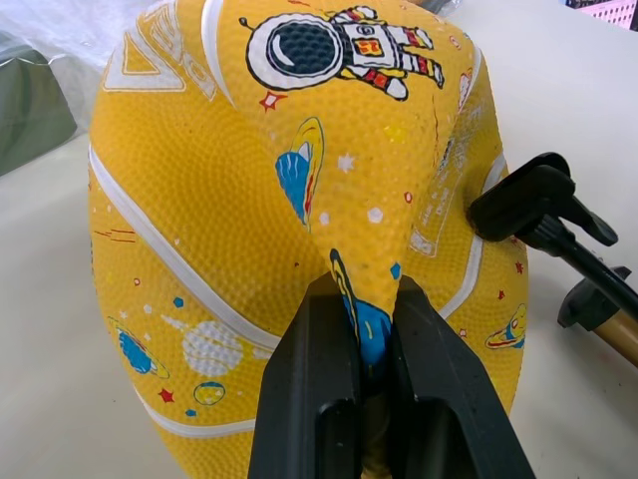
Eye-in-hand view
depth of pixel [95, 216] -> 4.7 inches.
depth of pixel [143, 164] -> 4.2 inches.
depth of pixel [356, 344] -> 2.6 inches.
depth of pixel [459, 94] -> 3.4 inches.
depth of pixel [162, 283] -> 4.2 inches.
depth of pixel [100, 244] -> 4.7 inches.
